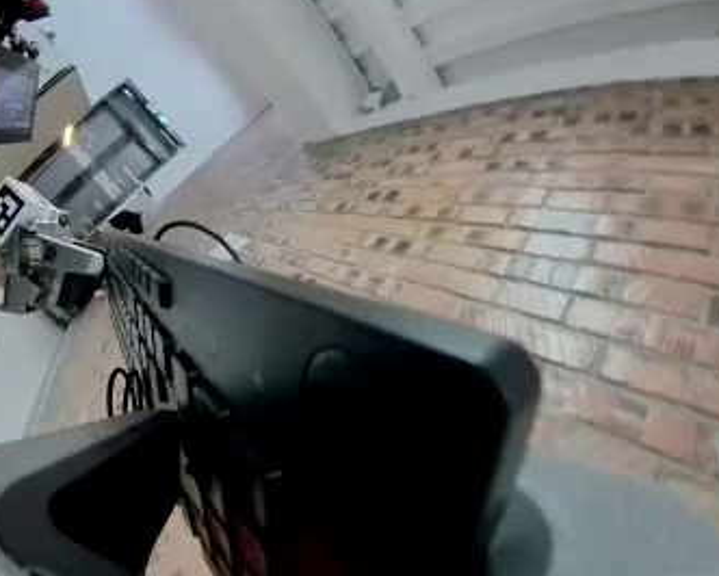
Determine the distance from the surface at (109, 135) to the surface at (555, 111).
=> around 5.10 metres
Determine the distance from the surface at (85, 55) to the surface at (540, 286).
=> around 4.75 metres
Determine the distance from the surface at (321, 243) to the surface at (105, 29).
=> around 4.29 metres
